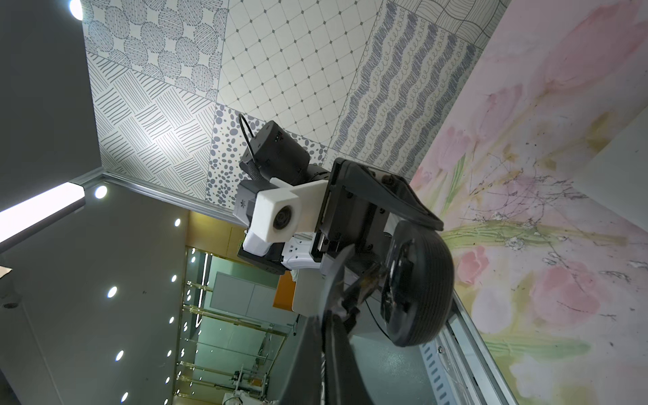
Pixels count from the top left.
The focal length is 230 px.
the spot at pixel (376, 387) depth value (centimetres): 54
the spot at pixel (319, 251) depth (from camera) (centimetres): 23
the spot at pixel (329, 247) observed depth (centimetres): 23
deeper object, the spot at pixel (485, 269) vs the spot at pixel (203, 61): spot at pixel (203, 61)
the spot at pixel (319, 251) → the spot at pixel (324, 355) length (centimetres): 16
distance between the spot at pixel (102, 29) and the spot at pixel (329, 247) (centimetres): 77
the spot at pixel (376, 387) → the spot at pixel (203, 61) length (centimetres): 87
